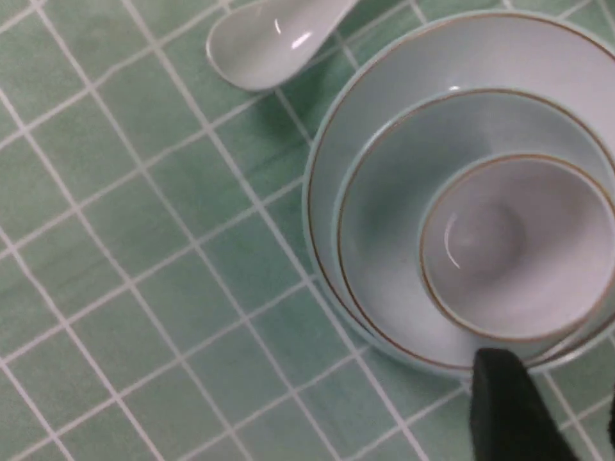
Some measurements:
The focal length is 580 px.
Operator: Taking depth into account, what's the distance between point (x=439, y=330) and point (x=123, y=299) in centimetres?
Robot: 16.1
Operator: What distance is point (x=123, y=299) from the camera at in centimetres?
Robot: 30.6
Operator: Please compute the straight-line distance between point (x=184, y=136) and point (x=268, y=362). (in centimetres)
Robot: 12.3
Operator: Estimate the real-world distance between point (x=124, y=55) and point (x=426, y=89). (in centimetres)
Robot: 14.8
